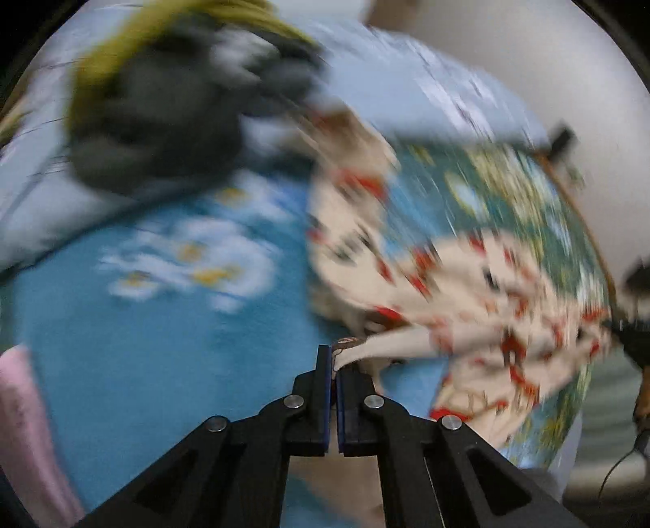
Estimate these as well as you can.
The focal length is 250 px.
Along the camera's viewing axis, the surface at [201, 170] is 0.208 meters out.
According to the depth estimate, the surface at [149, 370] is 0.164 meters from the camera.
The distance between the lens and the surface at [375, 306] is 0.199 meters.
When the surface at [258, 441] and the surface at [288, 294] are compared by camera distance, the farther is the surface at [288, 294].
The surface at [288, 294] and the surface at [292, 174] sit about 0.145 meters from each other.
